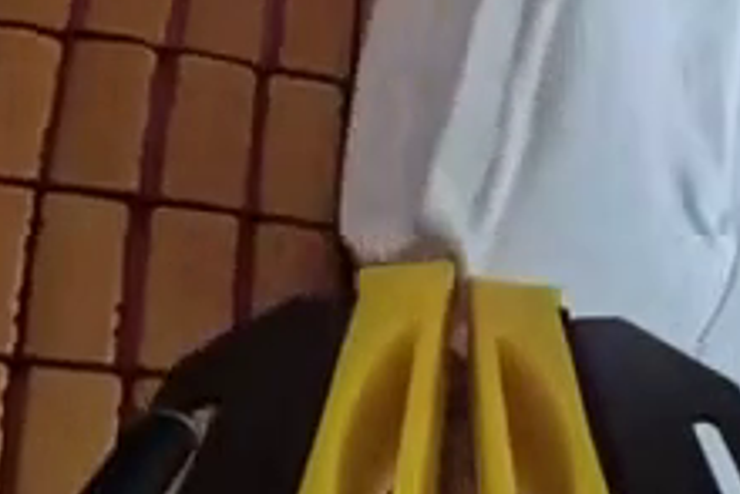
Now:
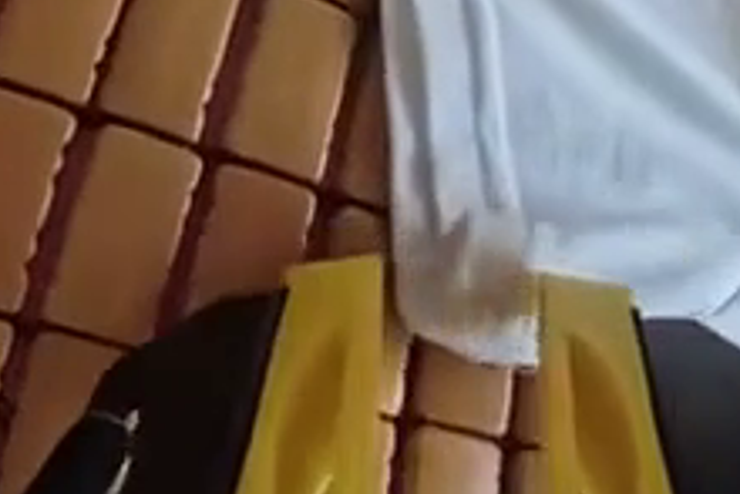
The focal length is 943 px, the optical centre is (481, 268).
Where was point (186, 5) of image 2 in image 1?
[82, 254]
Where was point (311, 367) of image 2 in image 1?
moved
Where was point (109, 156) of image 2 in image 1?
[40, 396]
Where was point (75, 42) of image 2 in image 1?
out of view
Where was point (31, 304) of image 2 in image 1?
out of view
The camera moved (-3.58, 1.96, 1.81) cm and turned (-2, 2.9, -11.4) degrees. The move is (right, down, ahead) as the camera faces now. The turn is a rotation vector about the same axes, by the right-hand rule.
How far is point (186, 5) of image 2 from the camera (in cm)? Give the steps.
Same point in image 1: (82, 254)
Lens distortion: too large to triangulate
Depth ≈ 16.3 cm
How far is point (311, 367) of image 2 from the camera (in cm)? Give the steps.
Same point in image 1: it moved, so can't triangulate
Depth ≈ 10.0 cm
